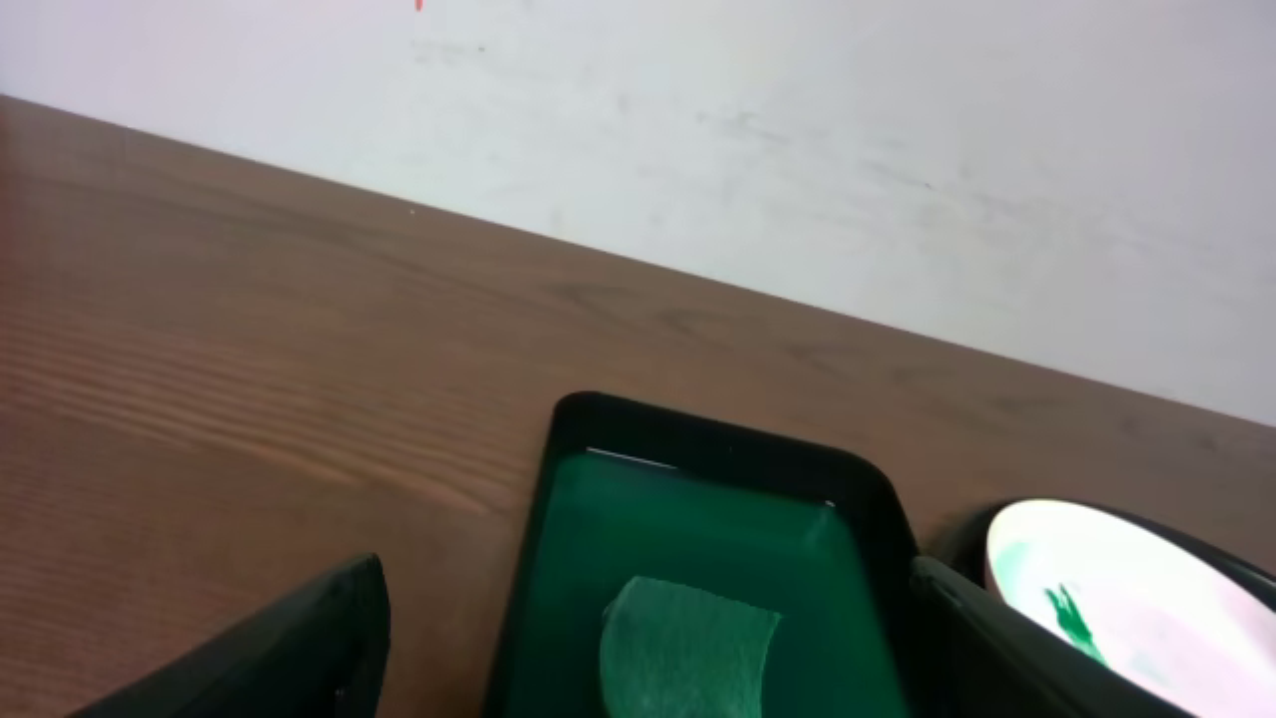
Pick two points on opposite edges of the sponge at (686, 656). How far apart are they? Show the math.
Actual size ~ 6.3 cm
Endpoints: (600, 642), (764, 669)
Apparent size = sqrt((764 - 600)**2 + (669 - 642)**2) = 166 px
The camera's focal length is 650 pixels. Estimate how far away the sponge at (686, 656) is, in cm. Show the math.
Depth = focal length * actual size / apparent size = 650 * 6.3 / 166 = 24.7 cm
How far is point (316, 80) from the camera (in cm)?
53.6
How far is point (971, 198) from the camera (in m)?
0.571
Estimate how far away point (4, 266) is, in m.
0.371
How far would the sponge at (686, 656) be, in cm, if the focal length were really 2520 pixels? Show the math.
Depth = focal length * actual size / apparent size = 2520 * 6.3 / 166 = 95.6 cm
